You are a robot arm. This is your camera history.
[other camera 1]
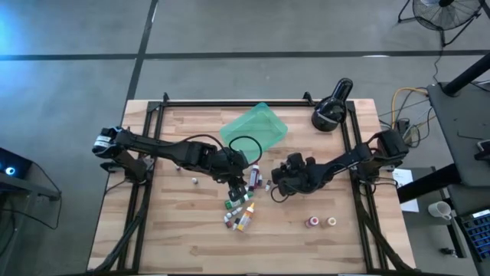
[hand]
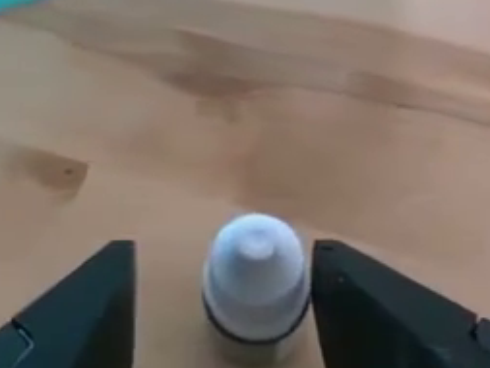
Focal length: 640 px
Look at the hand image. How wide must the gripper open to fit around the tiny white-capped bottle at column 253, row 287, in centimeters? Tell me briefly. Looks like 2 cm.
